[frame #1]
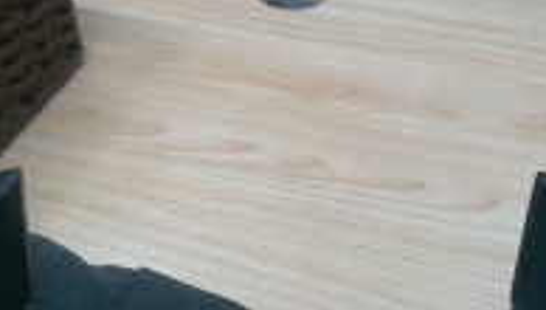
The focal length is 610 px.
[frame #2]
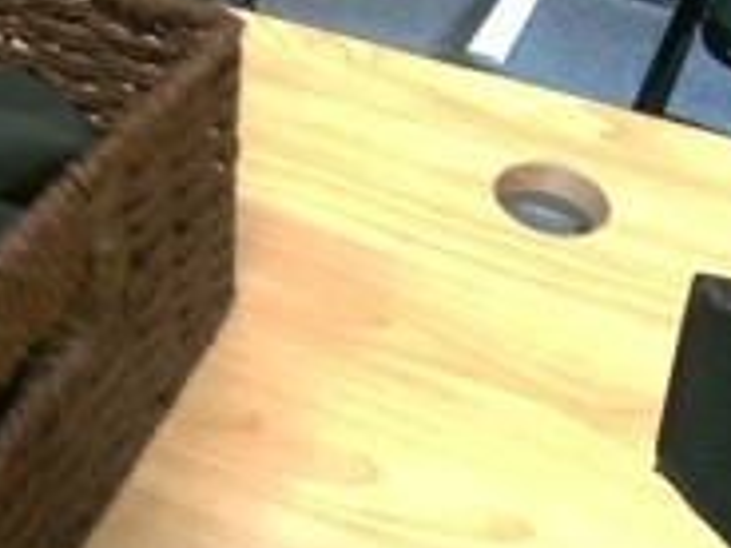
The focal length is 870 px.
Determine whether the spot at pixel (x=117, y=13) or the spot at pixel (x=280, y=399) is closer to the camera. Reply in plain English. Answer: That's the spot at pixel (x=117, y=13).
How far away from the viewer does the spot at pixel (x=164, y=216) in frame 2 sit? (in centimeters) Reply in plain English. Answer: 22.9 cm.
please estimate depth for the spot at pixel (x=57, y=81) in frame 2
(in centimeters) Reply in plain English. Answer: 27.8 cm.
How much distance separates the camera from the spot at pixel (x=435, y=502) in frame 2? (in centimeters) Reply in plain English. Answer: I'd estimate 27.7 cm.
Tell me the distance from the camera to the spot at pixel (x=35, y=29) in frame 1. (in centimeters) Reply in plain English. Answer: Around 31.2 cm.
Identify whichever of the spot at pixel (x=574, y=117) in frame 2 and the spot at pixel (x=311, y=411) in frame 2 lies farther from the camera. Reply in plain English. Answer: The farther one is the spot at pixel (x=574, y=117) in frame 2.
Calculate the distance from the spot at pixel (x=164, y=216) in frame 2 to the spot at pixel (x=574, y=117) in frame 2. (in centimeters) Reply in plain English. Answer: Roughly 26.8 cm in a straight line.
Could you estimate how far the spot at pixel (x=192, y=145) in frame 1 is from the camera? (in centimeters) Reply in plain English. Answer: Roughly 31.3 cm from the viewpoint.
